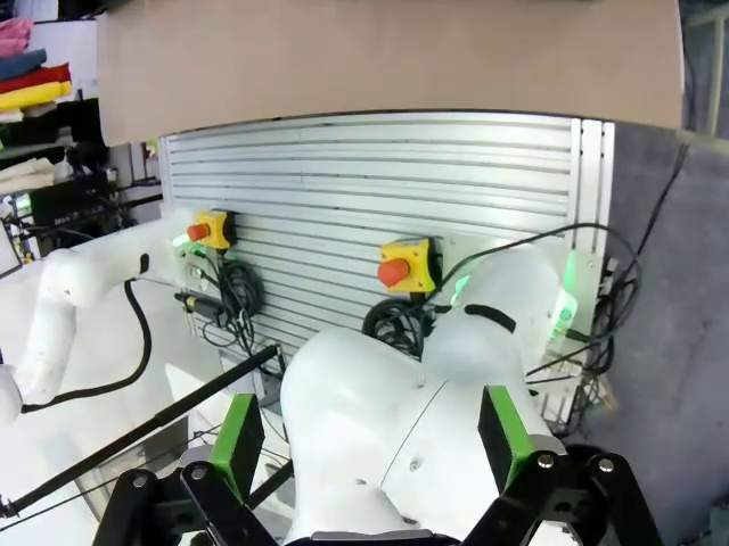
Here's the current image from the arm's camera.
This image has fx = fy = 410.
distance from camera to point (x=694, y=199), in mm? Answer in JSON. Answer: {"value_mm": 974}
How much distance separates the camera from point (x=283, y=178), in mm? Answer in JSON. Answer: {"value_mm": 788}
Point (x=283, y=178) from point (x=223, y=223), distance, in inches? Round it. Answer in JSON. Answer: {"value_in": 8}
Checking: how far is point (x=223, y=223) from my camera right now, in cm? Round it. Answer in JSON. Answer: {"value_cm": 88}
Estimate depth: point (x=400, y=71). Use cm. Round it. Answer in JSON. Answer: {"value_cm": 45}
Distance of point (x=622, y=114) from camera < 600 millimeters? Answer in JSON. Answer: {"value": true}
